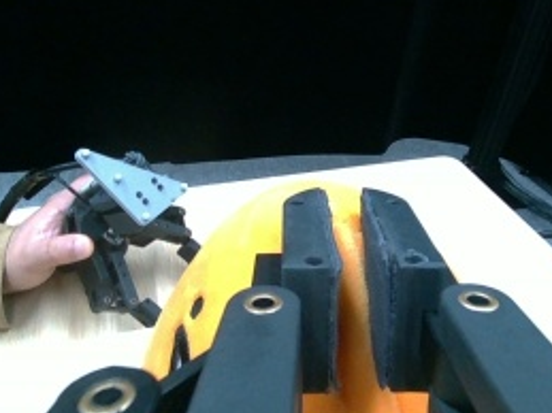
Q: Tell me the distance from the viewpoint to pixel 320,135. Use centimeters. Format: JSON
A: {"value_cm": 150}
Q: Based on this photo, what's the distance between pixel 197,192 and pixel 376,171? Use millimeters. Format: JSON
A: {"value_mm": 239}
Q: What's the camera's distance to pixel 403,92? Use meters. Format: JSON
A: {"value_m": 1.49}
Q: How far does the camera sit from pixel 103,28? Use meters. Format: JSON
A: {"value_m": 1.12}
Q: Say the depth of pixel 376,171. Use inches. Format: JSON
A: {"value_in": 24}
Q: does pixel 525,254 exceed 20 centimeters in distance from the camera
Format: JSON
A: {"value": true}
